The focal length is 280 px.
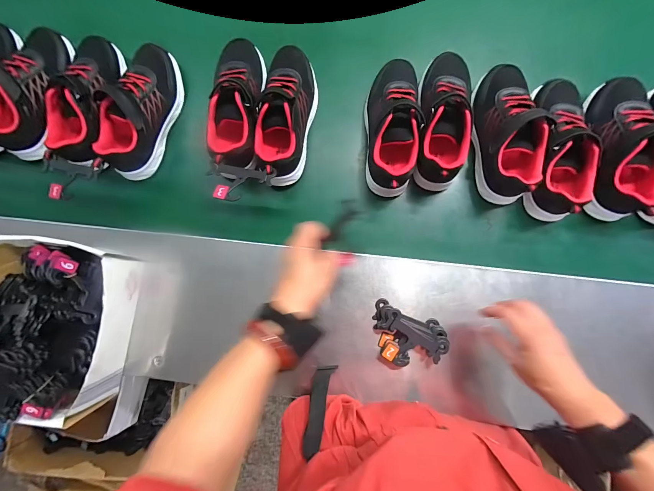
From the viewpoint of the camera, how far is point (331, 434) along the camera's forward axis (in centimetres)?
34.5

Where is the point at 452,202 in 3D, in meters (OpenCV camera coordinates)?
(0.222, -0.076, 0.494)

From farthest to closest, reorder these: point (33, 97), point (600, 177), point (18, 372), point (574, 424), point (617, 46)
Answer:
point (617, 46)
point (33, 97)
point (600, 177)
point (18, 372)
point (574, 424)

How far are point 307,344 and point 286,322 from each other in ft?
0.144

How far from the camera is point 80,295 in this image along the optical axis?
400 millimetres

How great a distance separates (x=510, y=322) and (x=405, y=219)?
232 mm

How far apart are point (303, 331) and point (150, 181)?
1.497 ft

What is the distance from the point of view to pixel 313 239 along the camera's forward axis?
0.358 meters

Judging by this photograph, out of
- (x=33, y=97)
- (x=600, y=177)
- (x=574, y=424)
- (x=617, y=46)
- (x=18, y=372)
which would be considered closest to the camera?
(x=574, y=424)

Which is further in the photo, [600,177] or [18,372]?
[600,177]

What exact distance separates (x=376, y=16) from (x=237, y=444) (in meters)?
1.138

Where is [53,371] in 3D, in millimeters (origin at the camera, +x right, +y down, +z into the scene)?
(-381, 176, 389)

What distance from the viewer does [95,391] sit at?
1.329 feet

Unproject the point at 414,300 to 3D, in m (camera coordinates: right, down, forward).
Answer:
(0.144, 0.089, 0.457)

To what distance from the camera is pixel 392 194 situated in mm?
484

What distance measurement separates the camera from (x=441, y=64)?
466mm

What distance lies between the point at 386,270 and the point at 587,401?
27.2 centimetres

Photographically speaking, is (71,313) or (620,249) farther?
(620,249)

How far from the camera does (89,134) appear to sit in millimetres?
470

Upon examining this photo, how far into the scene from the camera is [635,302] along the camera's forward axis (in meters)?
0.432

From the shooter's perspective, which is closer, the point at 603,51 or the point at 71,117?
the point at 71,117

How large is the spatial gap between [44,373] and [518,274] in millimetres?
705

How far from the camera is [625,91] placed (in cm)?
45.5
